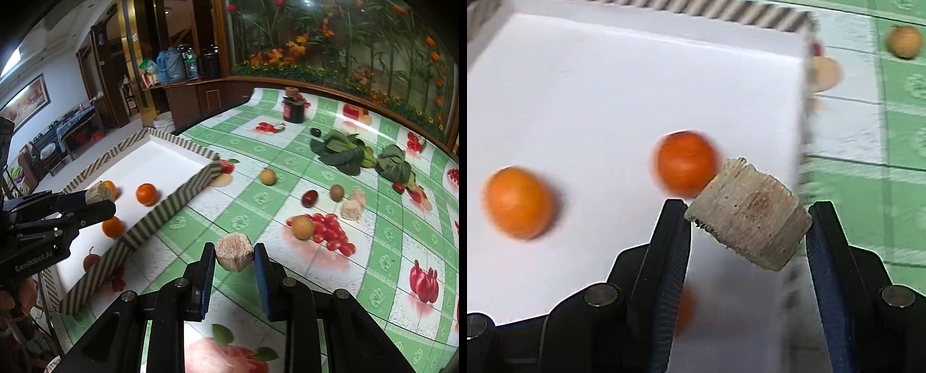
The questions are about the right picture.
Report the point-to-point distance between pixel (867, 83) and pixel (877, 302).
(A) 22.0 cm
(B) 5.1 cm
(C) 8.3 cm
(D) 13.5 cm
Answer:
(A) 22.0 cm
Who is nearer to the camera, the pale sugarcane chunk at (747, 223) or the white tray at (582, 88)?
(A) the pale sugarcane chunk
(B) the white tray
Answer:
(A) the pale sugarcane chunk
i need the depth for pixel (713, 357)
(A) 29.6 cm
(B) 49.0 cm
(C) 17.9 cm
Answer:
(C) 17.9 cm
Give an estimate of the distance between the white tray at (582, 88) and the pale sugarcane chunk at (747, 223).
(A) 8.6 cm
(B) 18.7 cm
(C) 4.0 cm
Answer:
(B) 18.7 cm
